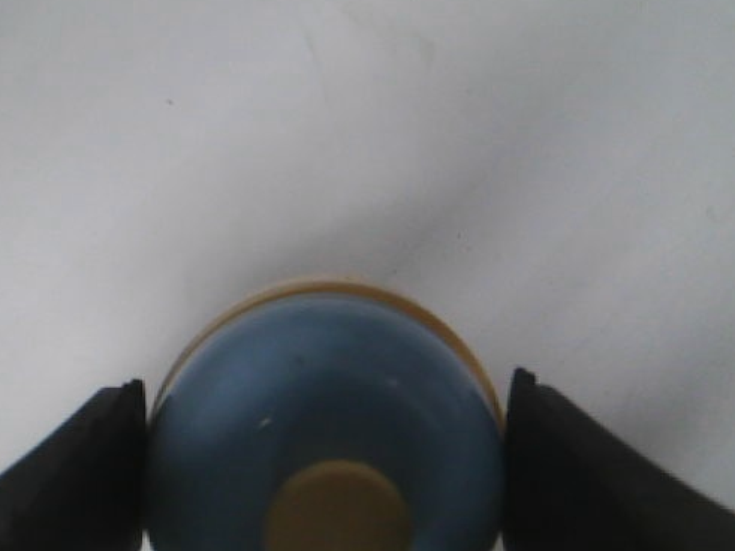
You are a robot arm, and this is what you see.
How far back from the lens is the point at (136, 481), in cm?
10.9

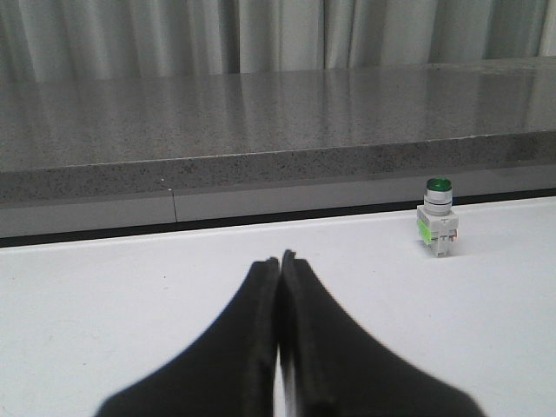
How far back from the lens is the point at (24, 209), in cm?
49.6

